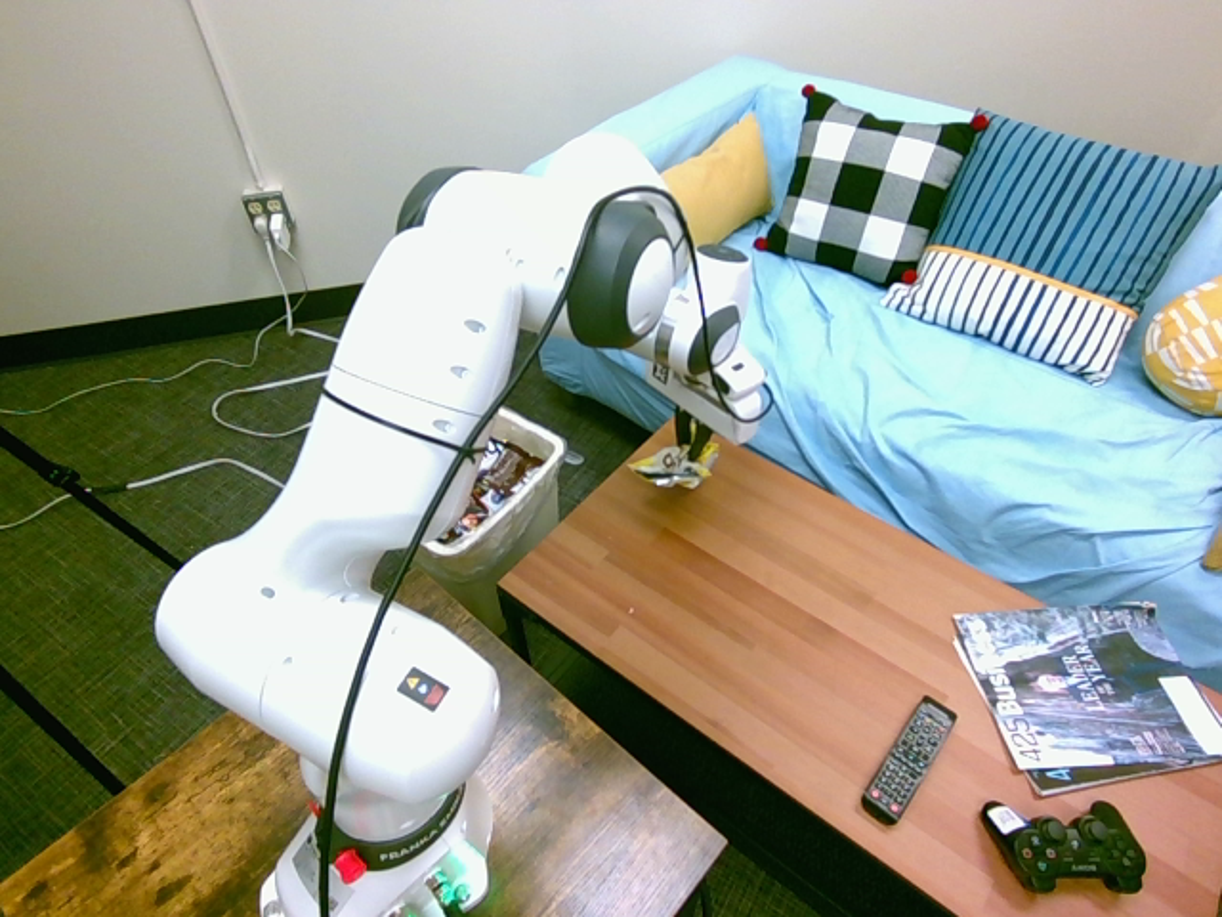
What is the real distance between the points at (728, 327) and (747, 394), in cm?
13.5
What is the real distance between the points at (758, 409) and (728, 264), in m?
0.21
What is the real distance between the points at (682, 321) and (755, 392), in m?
0.19
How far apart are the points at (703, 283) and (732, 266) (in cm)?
4.3
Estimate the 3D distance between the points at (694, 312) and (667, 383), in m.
0.23
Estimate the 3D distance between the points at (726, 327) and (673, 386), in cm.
22.2
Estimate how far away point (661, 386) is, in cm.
113.6
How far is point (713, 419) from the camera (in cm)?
107.1
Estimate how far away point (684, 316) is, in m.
0.90
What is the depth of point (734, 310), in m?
0.93
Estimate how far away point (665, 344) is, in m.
0.91
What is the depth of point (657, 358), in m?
0.93
